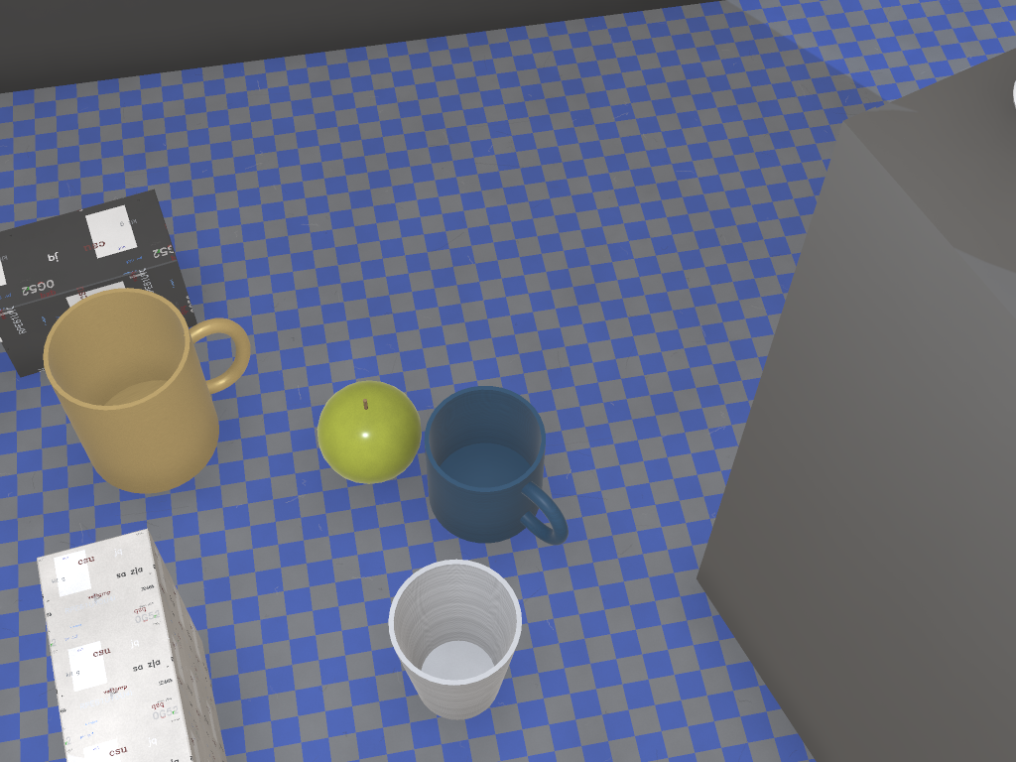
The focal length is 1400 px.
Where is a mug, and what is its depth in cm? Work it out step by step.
Location: (487, 456)
Edge pixels: (469, 388), (504, 539)
Apparent span = √((504 − 469)² + (539 − 388)²) = 155 px
Real span ≈ 10.4 cm
Distance from the camera = focal length × real span ÷ apparent span = 1400 × 10.4 ÷ 155 = 93.9 cm
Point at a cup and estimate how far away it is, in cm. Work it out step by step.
Location: (455, 635)
Edge pixels: (423, 701), (478, 563)
Apparent span = √((478 − 423)² + (701 − 563)²) = 149 px
Real span ≈ 9.2 cm
Distance from the camera = focal length × real span ÷ apparent span = 1400 × 9.2 ÷ 149 = 86.4 cm
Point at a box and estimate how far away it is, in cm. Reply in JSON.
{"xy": [81, 269], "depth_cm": 96.0}
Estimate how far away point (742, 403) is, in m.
1.006
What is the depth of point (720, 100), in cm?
115.6
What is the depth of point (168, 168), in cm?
111.1
